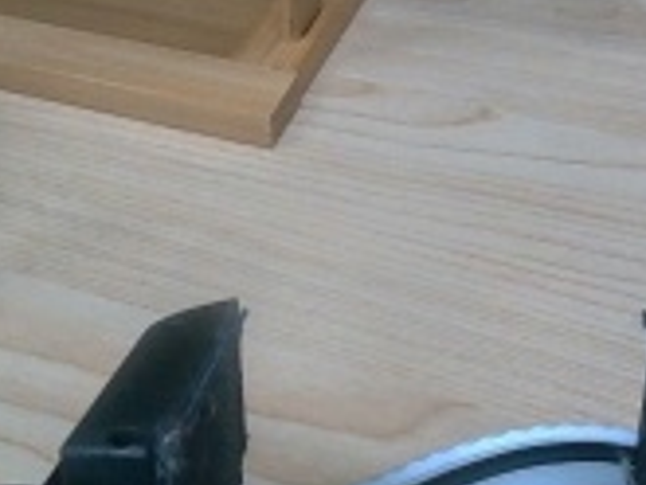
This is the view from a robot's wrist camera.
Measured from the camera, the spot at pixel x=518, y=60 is 25 centimeters away.
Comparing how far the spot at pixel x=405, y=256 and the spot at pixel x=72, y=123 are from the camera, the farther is the spot at pixel x=72, y=123.
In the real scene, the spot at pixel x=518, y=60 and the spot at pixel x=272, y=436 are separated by 15 centimeters, point to point.
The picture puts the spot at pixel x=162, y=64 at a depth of 23 centimeters.
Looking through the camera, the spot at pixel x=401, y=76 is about 25 centimeters away.
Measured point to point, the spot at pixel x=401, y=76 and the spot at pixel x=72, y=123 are 9 centimeters apart.
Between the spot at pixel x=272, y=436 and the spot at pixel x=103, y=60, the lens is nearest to the spot at pixel x=272, y=436.
